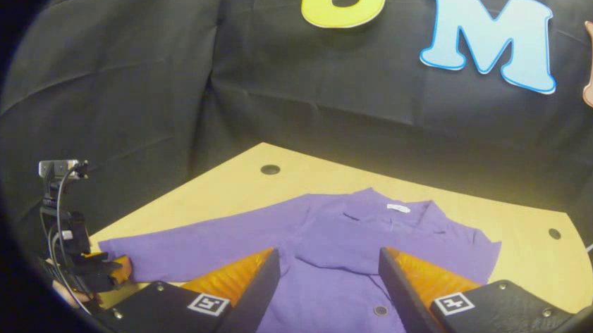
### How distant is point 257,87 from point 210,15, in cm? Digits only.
46.8

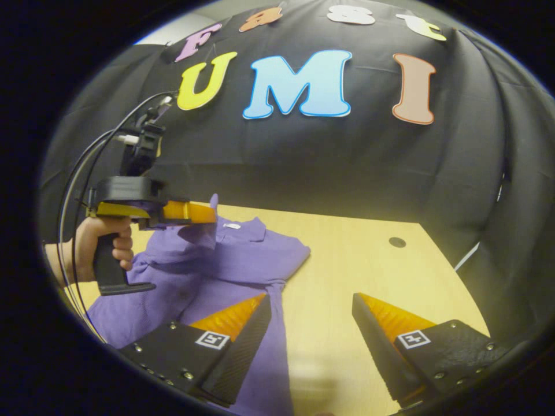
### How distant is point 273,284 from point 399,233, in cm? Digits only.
43.1

